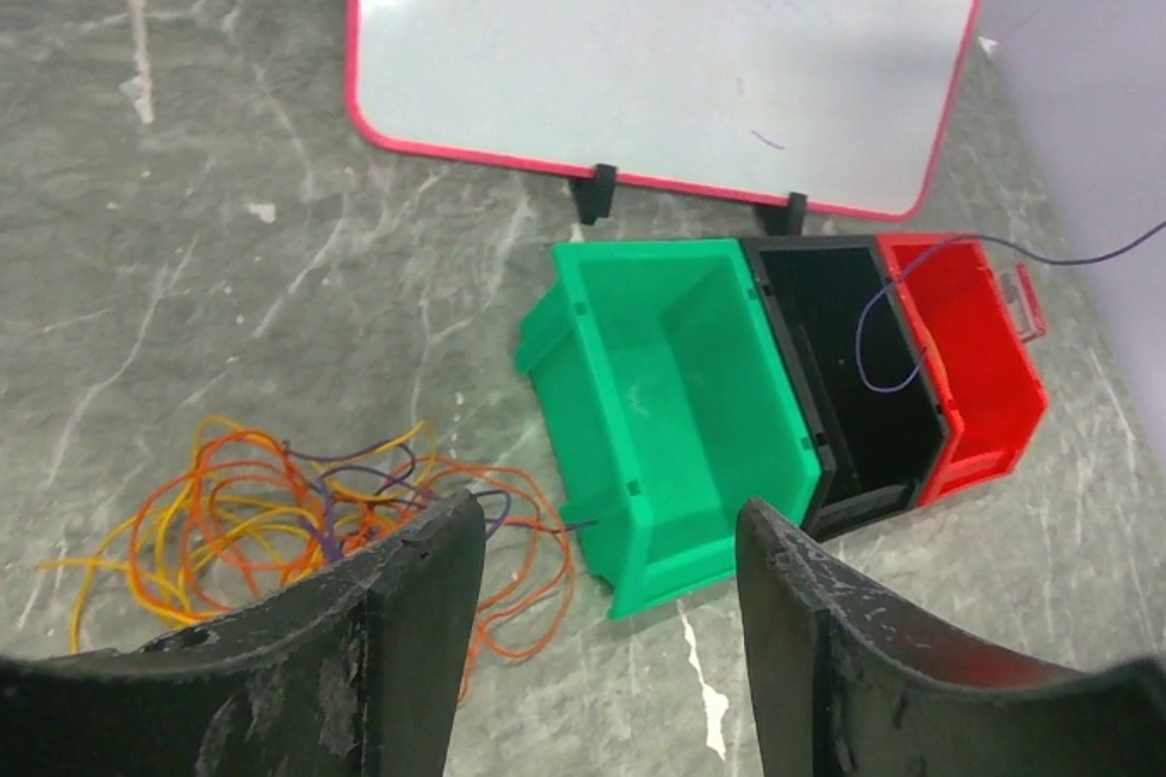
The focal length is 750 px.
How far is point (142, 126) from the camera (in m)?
0.358
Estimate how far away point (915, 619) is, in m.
0.087
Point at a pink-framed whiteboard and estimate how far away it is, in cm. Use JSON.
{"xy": [755, 102], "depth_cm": 48.5}
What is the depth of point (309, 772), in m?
0.070
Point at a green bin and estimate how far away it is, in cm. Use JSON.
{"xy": [648, 357], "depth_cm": 46.2}
